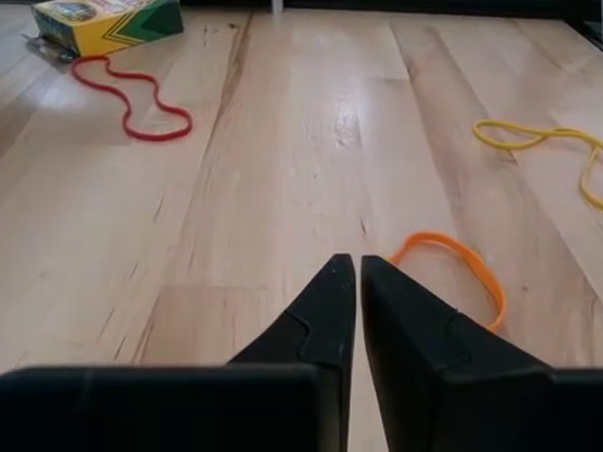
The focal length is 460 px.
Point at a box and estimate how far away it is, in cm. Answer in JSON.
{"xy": [102, 22], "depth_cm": 36.1}
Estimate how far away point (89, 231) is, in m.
0.216
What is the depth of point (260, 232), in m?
0.220
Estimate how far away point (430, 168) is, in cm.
26.8
